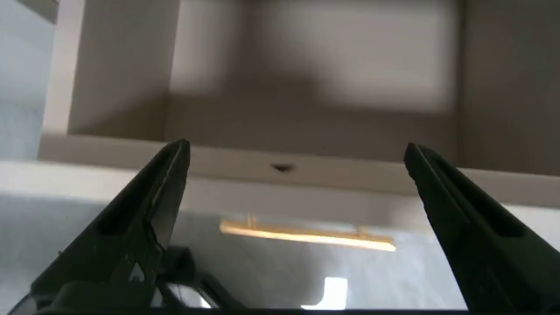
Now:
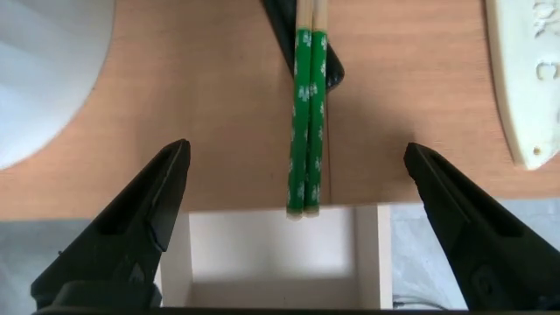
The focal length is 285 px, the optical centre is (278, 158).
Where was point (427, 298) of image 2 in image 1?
out of view
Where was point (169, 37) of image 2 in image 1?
out of view
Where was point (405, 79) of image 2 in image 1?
out of view
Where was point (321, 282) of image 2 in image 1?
out of view
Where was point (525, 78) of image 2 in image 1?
out of view
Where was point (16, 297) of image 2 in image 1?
out of view
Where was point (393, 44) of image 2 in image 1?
out of view
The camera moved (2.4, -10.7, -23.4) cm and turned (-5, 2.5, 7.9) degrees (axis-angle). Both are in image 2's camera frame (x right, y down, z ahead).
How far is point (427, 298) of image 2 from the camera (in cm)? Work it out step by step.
Match in image 1: out of view, so can't triangulate
Depth by eye ≈ 85.0 cm
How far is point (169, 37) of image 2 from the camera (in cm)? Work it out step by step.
Match in image 1: out of view, so can't triangulate
Depth by eye ≈ 14.2 cm
